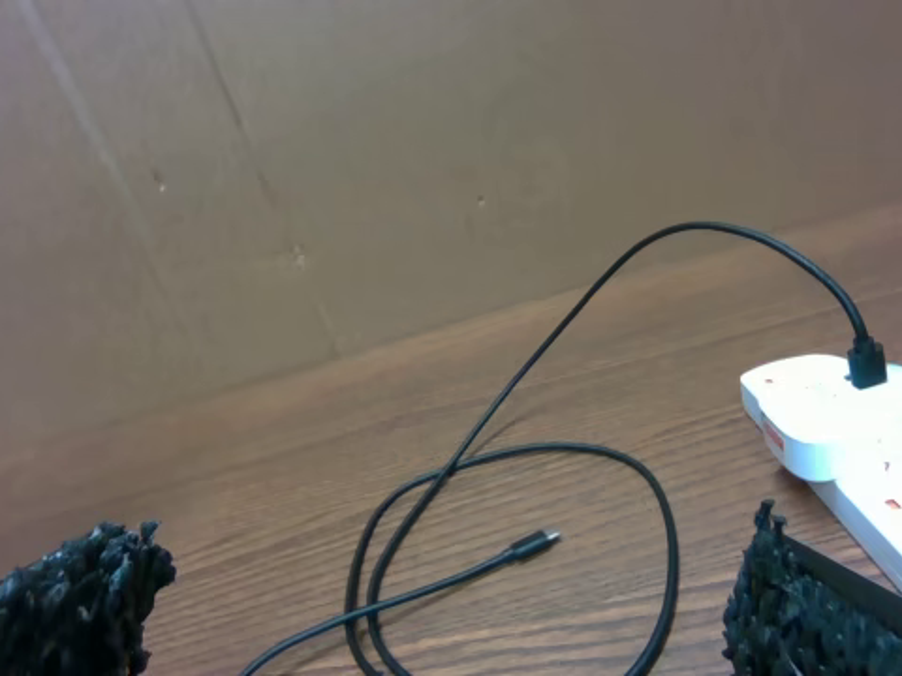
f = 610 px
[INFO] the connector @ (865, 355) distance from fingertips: 264 mm.
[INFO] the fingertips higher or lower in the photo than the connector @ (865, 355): Lower.
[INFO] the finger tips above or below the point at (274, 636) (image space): Above.
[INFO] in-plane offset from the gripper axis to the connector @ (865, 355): 189 mm to the right / 52 mm down.
